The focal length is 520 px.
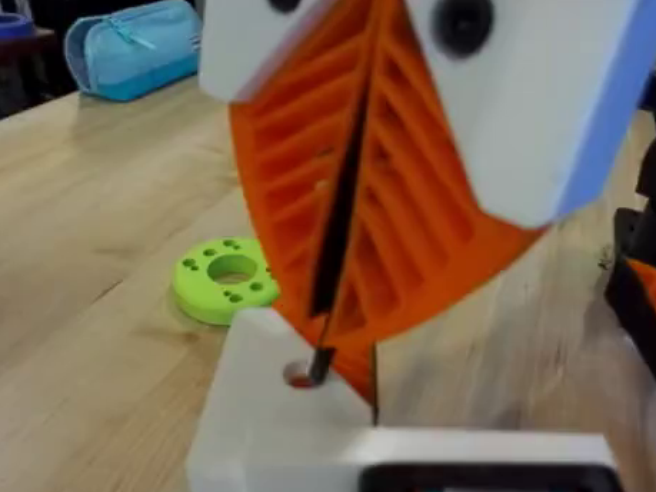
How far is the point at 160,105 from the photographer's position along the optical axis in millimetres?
717

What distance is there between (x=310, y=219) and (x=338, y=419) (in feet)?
0.17

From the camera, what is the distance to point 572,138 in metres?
0.09

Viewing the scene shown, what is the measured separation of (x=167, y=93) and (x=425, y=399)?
0.59 meters

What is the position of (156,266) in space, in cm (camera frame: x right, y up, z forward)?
(-14.2, -1.7, 44.6)

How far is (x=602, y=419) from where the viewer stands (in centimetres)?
33.3

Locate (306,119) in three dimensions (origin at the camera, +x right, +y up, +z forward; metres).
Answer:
(-0.005, 0.033, 0.137)

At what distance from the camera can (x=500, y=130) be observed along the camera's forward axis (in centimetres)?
9.4

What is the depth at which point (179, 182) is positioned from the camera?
21.94 inches

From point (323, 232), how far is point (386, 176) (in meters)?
0.03

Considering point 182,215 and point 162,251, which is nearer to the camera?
point 162,251

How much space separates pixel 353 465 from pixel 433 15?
0.09 m

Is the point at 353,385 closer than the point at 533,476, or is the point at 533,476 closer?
the point at 533,476

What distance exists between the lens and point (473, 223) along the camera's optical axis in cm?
10.9

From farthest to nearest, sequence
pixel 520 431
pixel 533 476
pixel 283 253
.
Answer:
pixel 520 431, pixel 283 253, pixel 533 476

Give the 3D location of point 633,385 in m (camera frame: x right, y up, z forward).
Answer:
(0.219, -0.100, 0.356)

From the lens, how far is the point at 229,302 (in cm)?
38.3

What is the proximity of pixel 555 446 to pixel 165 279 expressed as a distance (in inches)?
14.93

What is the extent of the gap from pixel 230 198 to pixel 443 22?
45.5 centimetres

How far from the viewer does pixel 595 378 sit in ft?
1.19

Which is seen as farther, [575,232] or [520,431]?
[575,232]

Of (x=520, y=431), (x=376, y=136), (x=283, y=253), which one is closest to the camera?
(x=376, y=136)

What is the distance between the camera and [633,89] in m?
0.09
